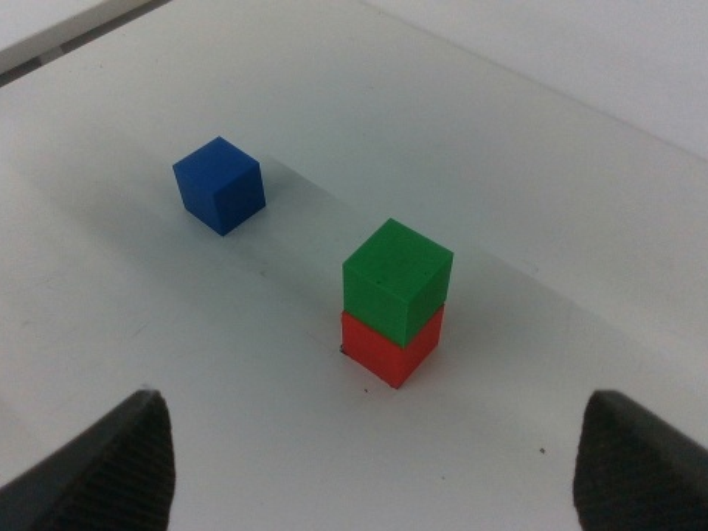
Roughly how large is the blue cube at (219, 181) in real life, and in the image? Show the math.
True size: about 6.9 cm
Endpoints: (199, 149), (244, 221)
Apparent size = sqrt((244 - 199)^2 + (221 - 149)^2) = 85 px
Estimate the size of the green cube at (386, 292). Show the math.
True size: about 6.6 cm
Endpoints: (367, 323), (423, 237)
Apparent size = sqrt((423 - 367)^2 + (323 - 237)^2) = 103 px
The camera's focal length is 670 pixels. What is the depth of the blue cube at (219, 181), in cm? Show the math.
Distance from the camera = focal length * true size / apparent size = 670 * 6.9 / 85 = 54.4 cm
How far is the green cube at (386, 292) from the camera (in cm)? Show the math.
Distance from the camera = focal length * true size / apparent size = 670 * 6.6 / 103 = 42.9 cm
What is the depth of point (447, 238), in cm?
55.3
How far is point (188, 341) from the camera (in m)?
0.50
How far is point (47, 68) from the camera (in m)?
0.72
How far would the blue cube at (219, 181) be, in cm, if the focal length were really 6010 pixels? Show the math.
Distance from the camera = focal length * true size / apparent size = 6010 * 6.9 / 85 = 487.9 cm
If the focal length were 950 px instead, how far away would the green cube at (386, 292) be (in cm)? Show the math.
Distance from the camera = focal length * true size / apparent size = 950 * 6.6 / 103 = 60.9 cm
